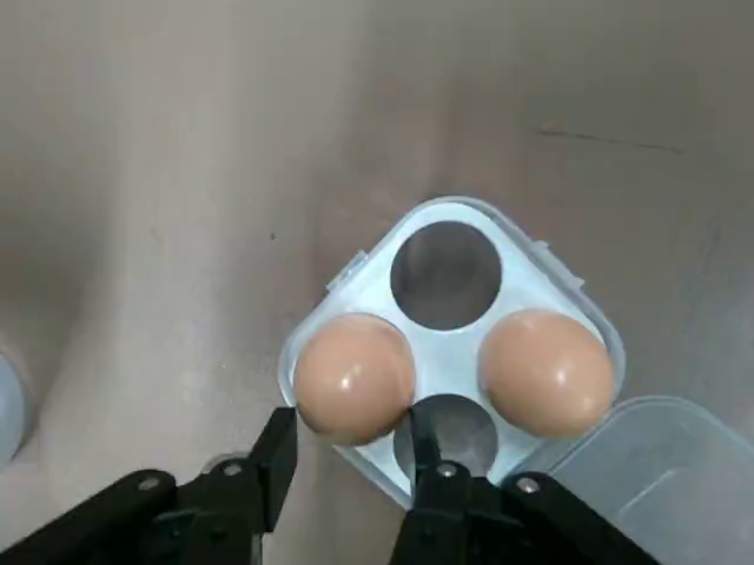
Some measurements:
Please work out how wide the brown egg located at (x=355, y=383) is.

It's about 3.9 centimeters across.

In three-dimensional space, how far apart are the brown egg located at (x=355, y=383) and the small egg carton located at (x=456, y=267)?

I get 7.6 centimeters.

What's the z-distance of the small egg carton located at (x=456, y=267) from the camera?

Looks like 19.2 centimeters.

